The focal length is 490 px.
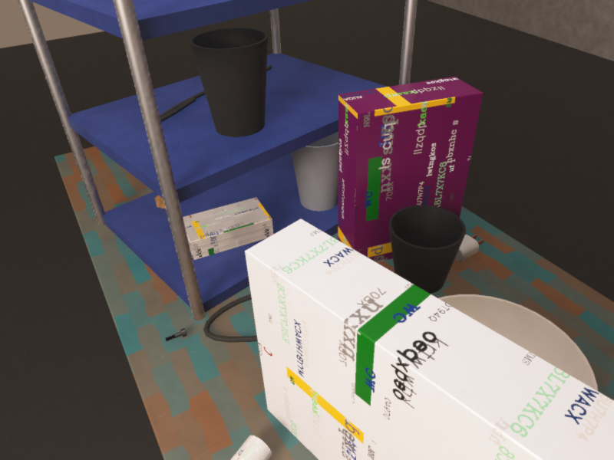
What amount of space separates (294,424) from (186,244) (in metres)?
0.213

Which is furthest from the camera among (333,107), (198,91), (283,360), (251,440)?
(198,91)

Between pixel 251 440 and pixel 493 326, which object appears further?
pixel 493 326

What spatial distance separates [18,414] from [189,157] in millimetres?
1109

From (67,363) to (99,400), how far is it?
18.7 cm

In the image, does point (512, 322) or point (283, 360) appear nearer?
point (283, 360)

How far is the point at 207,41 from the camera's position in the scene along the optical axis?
0.569m

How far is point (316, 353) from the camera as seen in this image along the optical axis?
349mm

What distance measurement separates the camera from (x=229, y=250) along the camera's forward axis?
26.19 inches

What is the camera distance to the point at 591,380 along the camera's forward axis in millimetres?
448

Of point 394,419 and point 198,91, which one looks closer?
point 394,419

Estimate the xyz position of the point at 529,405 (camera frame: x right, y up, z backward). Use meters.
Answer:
(0.115, -0.090, -0.250)

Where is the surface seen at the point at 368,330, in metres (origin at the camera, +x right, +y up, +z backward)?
(0.037, -0.061, -0.295)

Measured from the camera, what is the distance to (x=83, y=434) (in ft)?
3.987

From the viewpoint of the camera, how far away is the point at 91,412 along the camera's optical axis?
1263 millimetres

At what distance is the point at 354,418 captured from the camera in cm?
35.1

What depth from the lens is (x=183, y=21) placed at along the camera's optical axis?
41.9 cm

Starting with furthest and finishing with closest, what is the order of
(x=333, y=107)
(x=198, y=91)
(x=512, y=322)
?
(x=198, y=91) > (x=333, y=107) > (x=512, y=322)

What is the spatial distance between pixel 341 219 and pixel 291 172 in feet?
0.682

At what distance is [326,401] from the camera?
0.373 metres

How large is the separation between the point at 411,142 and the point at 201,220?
30.1 cm

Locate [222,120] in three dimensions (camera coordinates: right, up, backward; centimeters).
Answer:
(-9.9, 12.8, -57.0)

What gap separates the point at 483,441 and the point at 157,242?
1.757 feet
